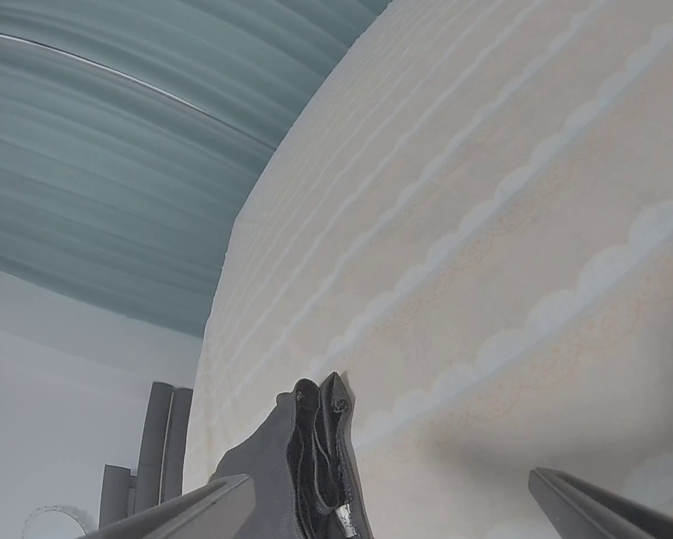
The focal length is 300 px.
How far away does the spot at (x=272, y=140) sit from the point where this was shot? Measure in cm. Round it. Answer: 148 centimeters or so.
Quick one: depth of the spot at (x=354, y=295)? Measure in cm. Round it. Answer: Roughly 23 centimeters from the viewpoint.
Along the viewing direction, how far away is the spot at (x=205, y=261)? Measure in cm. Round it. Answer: 191 centimeters, roughly.
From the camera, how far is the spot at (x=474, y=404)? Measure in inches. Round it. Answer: The camera is 4 inches from the spot at (x=474, y=404).
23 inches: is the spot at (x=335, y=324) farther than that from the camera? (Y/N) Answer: N
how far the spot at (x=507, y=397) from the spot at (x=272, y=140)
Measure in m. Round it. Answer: approx 1.59 meters
